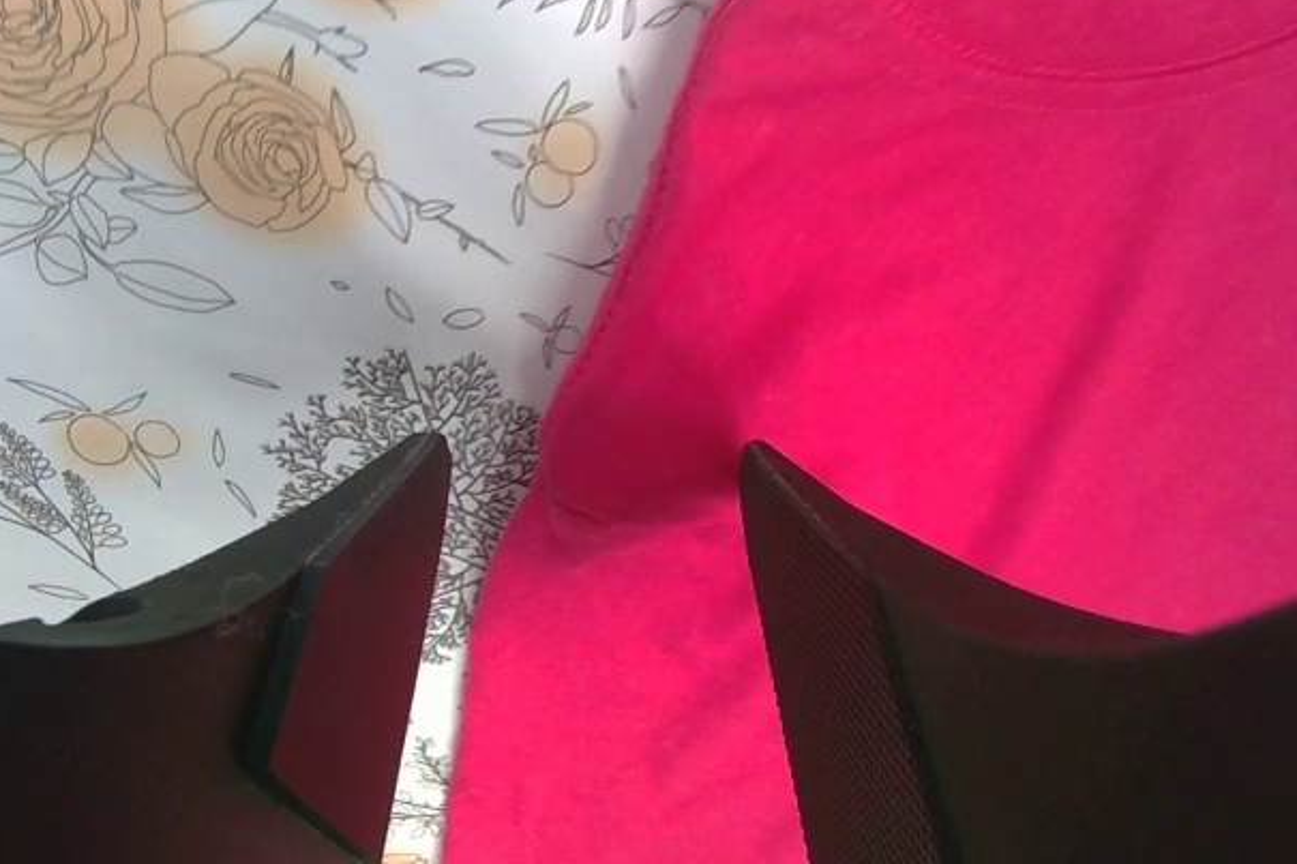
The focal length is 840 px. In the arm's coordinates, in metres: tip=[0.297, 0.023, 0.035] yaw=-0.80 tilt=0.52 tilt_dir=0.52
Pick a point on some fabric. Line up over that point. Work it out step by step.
Fabric: pixel (965, 232)
Going straight down, the gripper lands at: (577, 424)
Gap right in the image ≈ 0.074 m
Gap up in the image ≈ 0.035 m
Image right, in the arm's axes = (cos(yaw), sin(yaw)) = (cos(-0.80), sin(-0.80)) = (0.697, -0.717)
Image up, in the arm's axes = (-sin(yaw), cos(yaw)) = (0.717, 0.697)
Move = gap right · image right + gap up · image up = 0.074 · (0.697, -0.717) + 0.035 · (0.717, 0.697) = (0.077, -0.029) m
New position = tip + move = (0.297, 0.023) + (0.077, -0.029) = (0.374, -0.006) m
Distance to move = √(0.077² + (-0.029)²) = 0.082 m
Lined up before moving (within 0.02 m)? 0.082 ≥ 0.02, so no
